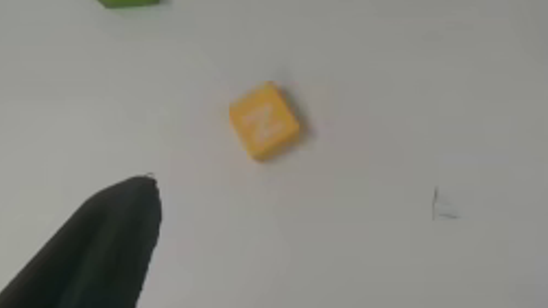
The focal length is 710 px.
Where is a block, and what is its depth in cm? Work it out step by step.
Location: (265, 119)
Edge pixels: (249, 95), (281, 150)
Apparent size = √((281 − 249)² + (150 − 95)²) = 64 px
Physical size ≈ 3.3 cm
Distance from the camera = focal length × physical size ÷ apparent size = 710 × 3.3 ÷ 64 = 36.6 cm
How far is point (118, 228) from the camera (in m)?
0.107
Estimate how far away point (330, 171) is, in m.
0.373
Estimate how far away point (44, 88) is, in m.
0.385
